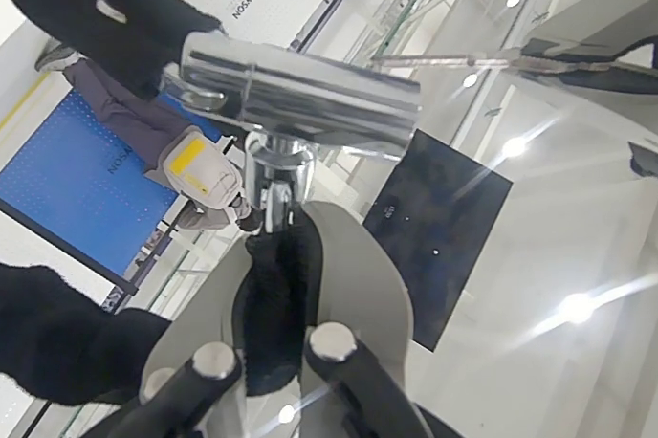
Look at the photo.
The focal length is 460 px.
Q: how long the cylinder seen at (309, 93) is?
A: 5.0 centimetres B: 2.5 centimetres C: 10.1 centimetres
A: A
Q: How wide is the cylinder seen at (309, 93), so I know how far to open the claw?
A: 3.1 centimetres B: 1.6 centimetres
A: B
